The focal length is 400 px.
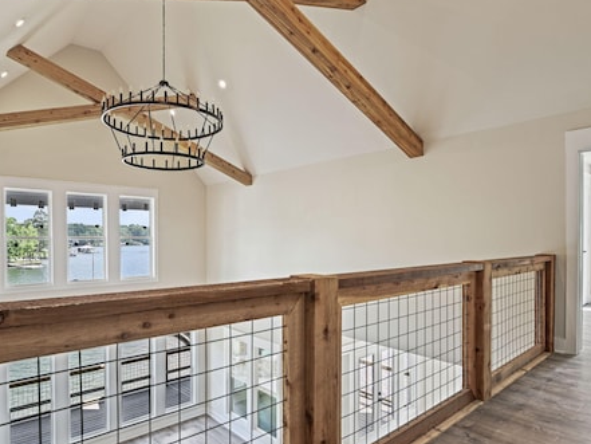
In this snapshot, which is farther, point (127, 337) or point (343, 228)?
point (343, 228)

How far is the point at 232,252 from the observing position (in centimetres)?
860

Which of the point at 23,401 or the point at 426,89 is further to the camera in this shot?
the point at 23,401

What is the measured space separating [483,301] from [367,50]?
10.2 feet

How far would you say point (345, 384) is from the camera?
597cm

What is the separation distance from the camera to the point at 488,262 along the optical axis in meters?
3.18

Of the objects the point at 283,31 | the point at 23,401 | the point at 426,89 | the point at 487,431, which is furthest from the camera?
the point at 23,401

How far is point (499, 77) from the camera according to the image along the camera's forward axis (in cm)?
445

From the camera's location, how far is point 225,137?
7483mm

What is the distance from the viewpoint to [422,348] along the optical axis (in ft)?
17.7

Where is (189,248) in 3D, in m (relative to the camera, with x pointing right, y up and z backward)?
(-2.42, -0.62, -8.93)

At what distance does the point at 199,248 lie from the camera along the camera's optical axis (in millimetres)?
9118

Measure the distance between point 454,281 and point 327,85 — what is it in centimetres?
337

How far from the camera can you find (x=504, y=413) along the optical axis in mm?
2816

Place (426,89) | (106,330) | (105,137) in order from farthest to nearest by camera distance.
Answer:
(105,137)
(426,89)
(106,330)

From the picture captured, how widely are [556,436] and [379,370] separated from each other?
2927mm

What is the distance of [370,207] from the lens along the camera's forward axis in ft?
20.1

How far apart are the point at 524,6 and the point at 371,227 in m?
3.14

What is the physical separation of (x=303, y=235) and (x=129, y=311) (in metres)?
5.96

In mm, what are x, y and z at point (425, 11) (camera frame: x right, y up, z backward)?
(1214, 1992, -4119)

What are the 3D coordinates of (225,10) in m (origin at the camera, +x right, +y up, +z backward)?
(-0.90, 2.66, -5.19)

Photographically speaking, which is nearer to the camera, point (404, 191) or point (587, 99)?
point (587, 99)

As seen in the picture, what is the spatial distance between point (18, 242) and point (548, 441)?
7491mm
